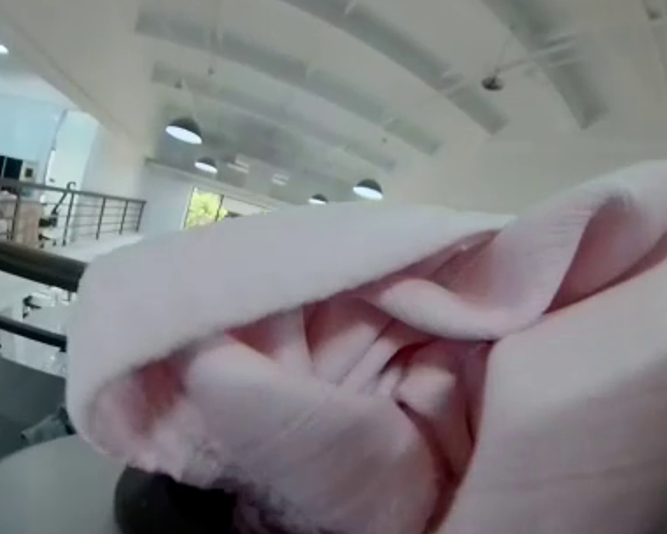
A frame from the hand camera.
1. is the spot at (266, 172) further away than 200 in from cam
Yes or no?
Yes
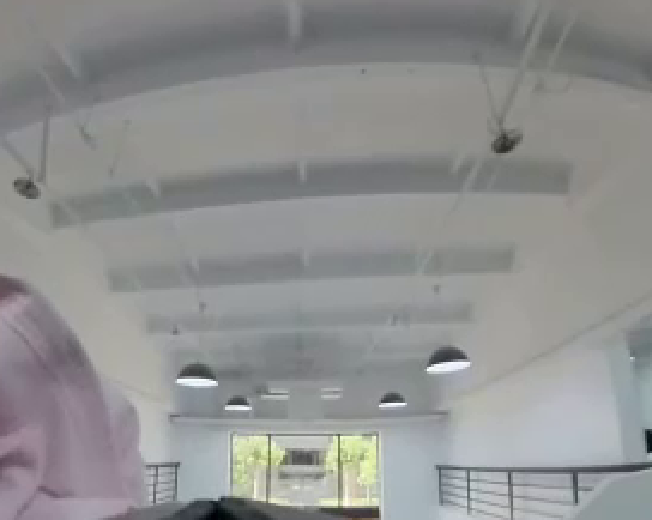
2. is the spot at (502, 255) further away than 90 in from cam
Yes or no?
Yes
